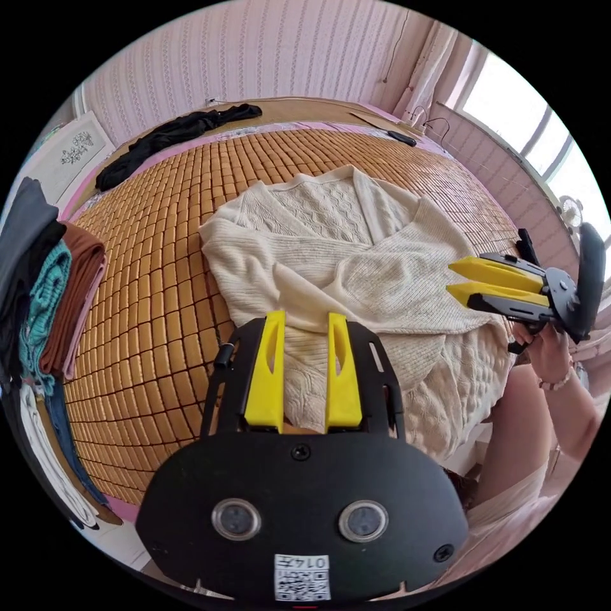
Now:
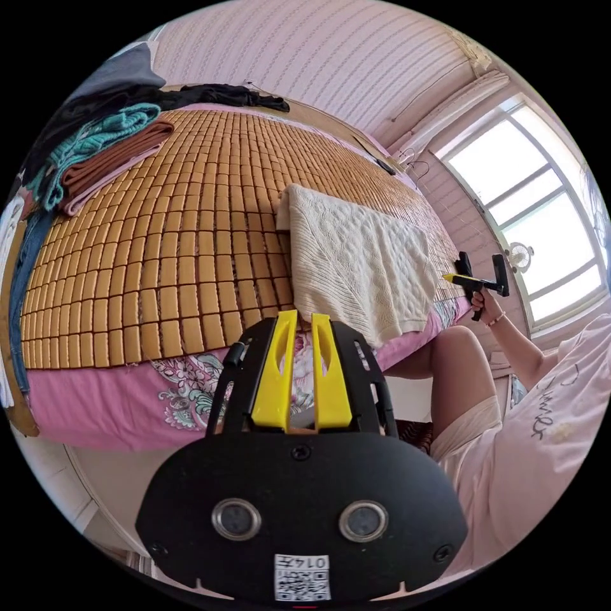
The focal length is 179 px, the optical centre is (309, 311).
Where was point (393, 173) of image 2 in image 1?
[413, 143]
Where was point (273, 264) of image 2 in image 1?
hidden
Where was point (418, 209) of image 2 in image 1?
[458, 183]
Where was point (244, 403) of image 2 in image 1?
on the gripper
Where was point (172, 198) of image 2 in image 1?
[129, 360]
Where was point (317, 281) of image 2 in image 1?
hidden
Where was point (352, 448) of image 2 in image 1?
on the gripper
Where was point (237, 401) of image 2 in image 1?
on the gripper
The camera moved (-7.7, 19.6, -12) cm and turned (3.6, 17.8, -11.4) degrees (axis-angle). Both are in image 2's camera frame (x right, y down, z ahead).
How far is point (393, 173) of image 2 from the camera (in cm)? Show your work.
In image 1: (413, 143)
Lens distortion: too large to triangulate
Estimated depth ≈ 85.3 cm
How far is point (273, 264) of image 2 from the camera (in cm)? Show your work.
In image 1: hidden, so can't triangulate
Estimated depth ≈ 24.5 cm
